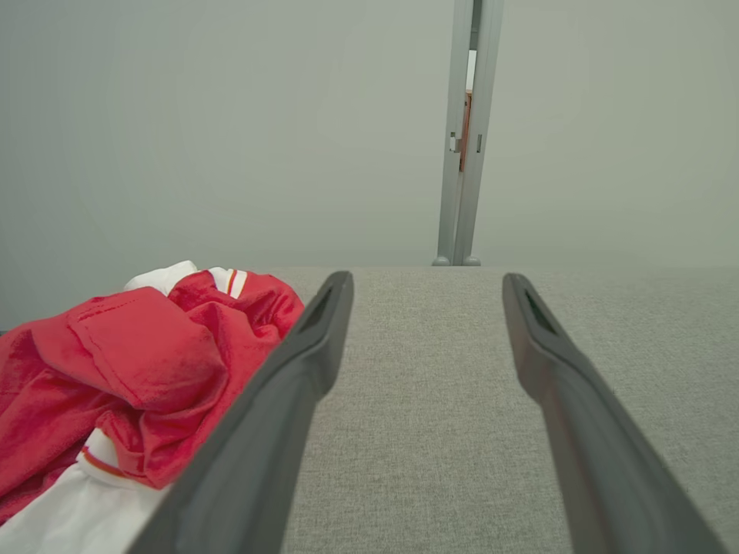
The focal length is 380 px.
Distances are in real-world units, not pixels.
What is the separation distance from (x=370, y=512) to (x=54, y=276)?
892 mm

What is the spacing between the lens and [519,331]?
8.8 centimetres

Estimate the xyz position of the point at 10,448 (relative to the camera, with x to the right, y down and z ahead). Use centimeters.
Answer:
(-19.1, 9.1, 21.4)

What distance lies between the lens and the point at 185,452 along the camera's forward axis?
20.8cm

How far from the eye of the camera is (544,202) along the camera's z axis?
757 mm

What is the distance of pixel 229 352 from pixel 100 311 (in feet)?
0.32

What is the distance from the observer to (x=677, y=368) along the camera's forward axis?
297 millimetres

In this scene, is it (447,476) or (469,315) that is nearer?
(447,476)

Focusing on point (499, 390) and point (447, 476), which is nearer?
point (447, 476)

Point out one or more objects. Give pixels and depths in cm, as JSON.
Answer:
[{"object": "garment", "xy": [108, 385], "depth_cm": 20.3}]

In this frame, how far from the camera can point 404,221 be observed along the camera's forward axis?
77.7 centimetres

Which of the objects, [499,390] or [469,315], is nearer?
[499,390]

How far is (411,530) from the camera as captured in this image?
20.9 centimetres

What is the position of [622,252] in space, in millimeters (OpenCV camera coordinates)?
(590, -56, 814)

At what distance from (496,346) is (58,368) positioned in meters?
0.30

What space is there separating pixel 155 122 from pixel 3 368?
1.899 ft

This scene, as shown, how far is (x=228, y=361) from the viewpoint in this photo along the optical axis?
233 millimetres

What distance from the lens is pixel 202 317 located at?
259 millimetres
